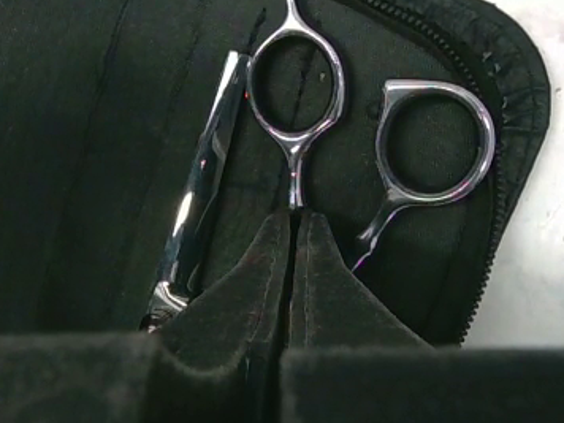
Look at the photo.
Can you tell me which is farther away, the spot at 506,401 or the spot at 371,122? The farther one is the spot at 371,122.
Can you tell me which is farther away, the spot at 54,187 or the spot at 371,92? The farther one is the spot at 54,187.
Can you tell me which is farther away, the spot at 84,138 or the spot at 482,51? The farther one is the spot at 84,138.
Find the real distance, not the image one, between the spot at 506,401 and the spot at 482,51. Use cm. Just about 11.4 cm.
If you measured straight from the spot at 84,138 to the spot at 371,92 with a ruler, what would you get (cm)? I'd say 7.5 cm.
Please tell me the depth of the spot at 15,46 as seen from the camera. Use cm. Looks like 15.7 cm.
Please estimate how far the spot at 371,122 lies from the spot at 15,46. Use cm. Just about 9.1 cm.
